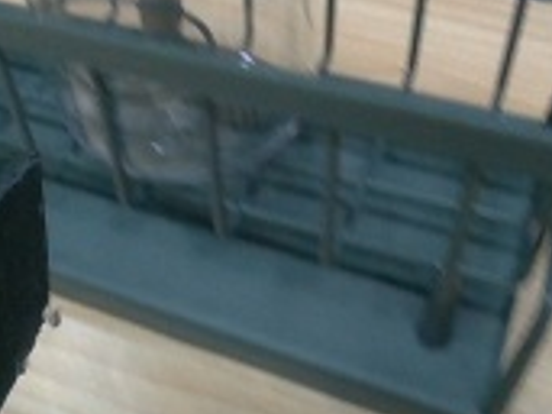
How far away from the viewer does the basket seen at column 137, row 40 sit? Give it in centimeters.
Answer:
approx. 13.8 centimeters
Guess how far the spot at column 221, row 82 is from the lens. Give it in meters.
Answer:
approx. 0.134 meters
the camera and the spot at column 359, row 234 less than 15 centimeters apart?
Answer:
no
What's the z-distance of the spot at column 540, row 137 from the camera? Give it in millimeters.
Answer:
approx. 118 millimeters
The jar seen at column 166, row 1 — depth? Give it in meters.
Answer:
approx. 0.138 meters
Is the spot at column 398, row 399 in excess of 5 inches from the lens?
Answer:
yes
